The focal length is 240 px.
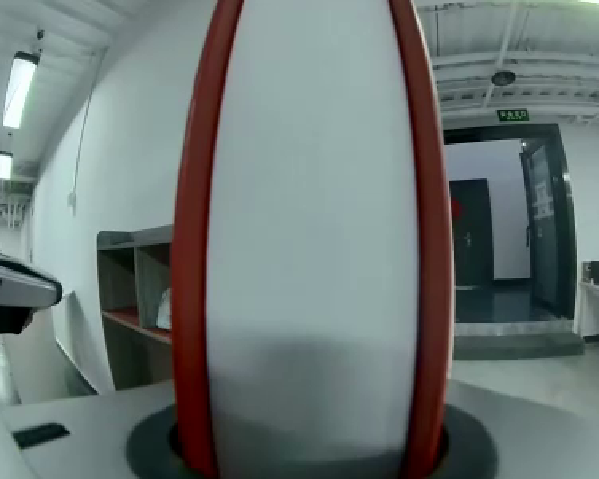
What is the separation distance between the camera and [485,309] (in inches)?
103.64

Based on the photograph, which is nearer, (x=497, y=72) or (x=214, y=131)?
(x=214, y=131)

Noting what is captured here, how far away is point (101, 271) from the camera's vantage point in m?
0.686

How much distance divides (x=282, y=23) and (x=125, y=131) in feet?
4.300

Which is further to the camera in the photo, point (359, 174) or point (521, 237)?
point (521, 237)

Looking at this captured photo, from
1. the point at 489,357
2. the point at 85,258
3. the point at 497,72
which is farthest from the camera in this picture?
the point at 489,357

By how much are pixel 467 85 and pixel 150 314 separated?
9.570ft

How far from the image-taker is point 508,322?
7.616ft

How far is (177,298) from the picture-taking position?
0.178ft

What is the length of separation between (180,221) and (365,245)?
44 mm

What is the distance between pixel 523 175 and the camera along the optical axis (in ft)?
8.198

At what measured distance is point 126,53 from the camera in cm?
109.9

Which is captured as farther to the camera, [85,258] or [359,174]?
[85,258]

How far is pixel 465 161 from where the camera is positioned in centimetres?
288.2

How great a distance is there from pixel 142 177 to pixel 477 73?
253.4 centimetres

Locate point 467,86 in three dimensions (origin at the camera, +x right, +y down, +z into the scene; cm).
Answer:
(163.0, -150.9, 182.2)

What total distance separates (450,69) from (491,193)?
1917 millimetres

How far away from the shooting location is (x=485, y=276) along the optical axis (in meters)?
2.778

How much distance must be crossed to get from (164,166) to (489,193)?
3680mm

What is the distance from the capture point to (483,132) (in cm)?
244.5

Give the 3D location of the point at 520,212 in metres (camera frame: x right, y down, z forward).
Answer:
(2.986, -0.376, 2.546)

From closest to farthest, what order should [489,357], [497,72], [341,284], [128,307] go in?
1. [341,284]
2. [128,307]
3. [497,72]
4. [489,357]

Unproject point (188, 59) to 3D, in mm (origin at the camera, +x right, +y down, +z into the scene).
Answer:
(-457, -734, 807)
